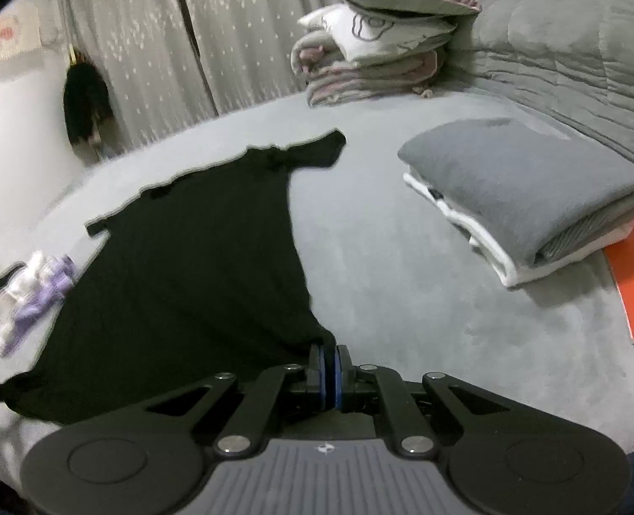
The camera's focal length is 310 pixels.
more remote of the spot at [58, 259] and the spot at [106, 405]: The spot at [58, 259].
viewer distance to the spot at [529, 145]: 24 centimetres.
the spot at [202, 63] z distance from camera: 214 centimetres.
